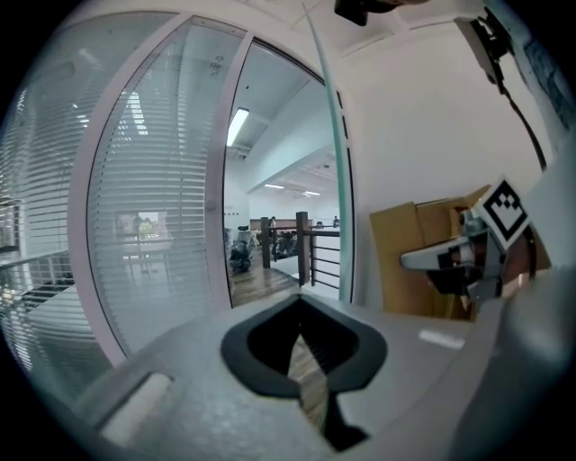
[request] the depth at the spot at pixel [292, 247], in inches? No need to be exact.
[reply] 151 inches from the camera.
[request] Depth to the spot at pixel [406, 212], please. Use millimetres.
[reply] Roughly 637 millimetres from the viewpoint.
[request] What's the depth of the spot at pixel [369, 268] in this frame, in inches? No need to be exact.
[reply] The camera is 36 inches from the spot at pixel [369, 268].
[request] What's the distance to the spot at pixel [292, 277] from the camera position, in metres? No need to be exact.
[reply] That's 2.58 metres.
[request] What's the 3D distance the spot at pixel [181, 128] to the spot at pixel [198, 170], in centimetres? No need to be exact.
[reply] It comes to 15 centimetres.
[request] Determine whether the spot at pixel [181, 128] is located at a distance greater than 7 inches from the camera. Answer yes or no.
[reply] Yes.
